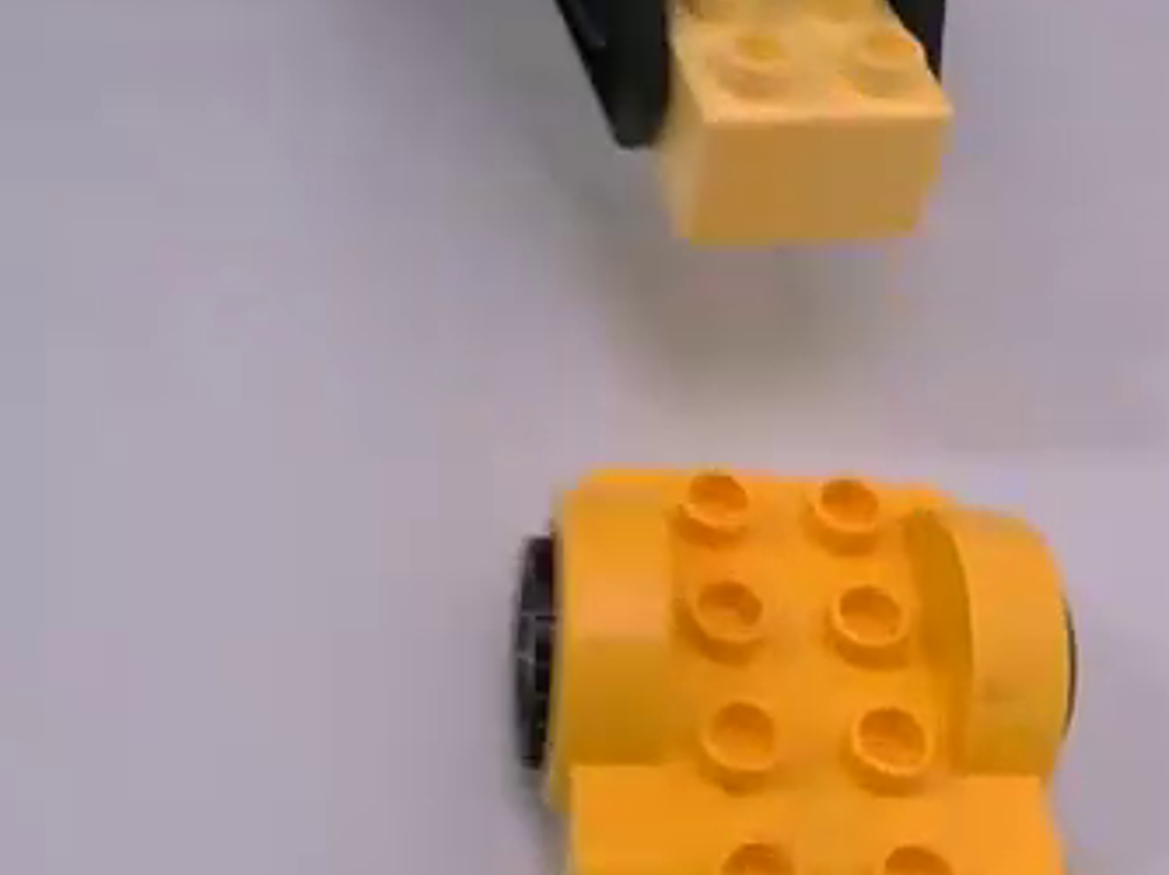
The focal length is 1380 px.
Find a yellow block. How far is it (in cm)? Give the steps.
Position in the image: (803, 134)
Endpoints: (670, 99), (946, 99)
Size in the image = 946 − 670 = 276 px
True size ≈ 3.5 cm
Distance = focal length × true size ÷ size in the image = 1380 × 3.5 ÷ 276 = 17.5 cm
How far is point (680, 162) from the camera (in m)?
0.17
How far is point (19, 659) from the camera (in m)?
0.17
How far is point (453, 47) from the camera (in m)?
0.27
